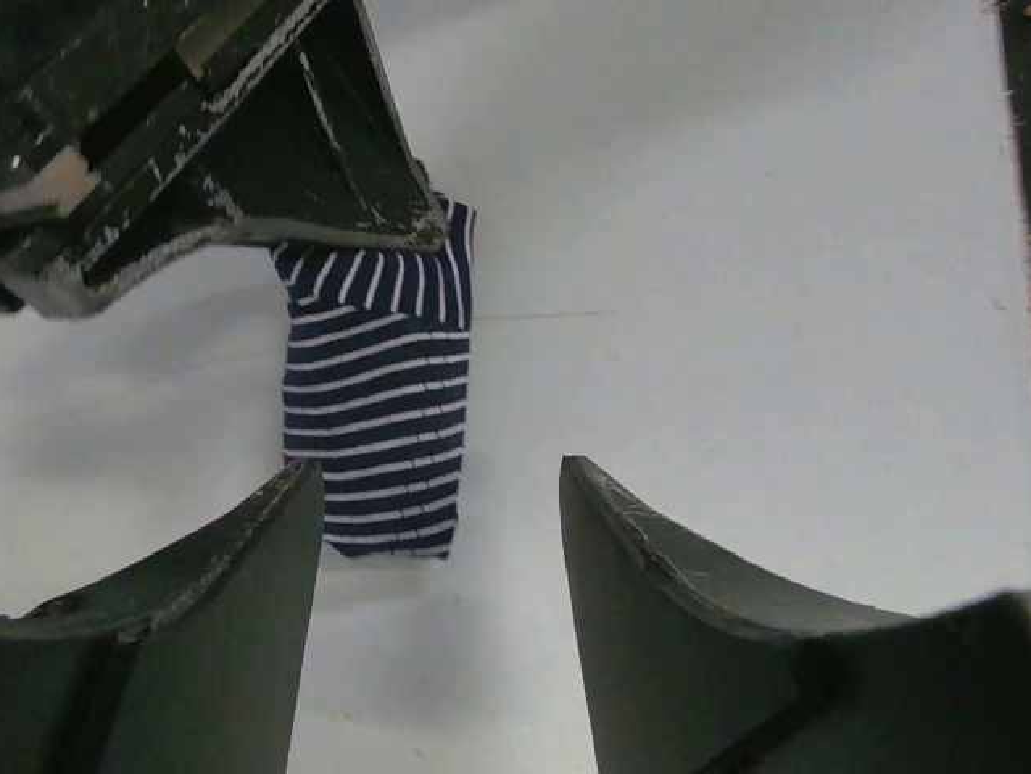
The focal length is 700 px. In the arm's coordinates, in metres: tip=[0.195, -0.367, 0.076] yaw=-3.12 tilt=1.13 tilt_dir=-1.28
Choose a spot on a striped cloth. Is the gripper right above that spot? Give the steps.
Striped cloth: pixel (379, 345)
Where the gripper would land: (550, 488)
Gap right in the image ≈ -0.035 m
Gap up in the image ≈ 0.040 m
Image right, in the arm's axes = (cos(yaw), sin(yaw)) = (cos(-3.12), sin(-3.12)) = (-1.000, -0.022)
Image up, in the arm's axes = (-sin(yaw), cos(yaw)) = (0.022, -1.000)
Move = gap right * image right + gap up * image up = -0.035 * (-1.000, -0.022) + 0.040 * (0.022, -1.000) = (0.036, -0.039) m
New position = tip + move = (0.195, -0.367) + (0.036, -0.039) = (0.231, -0.406) m
Distance to move = sqrt(0.036^2 + (-0.039)^2) = 0.053 m
Lined up (within 0.02 m)? 0.053 >= 0.02, so no
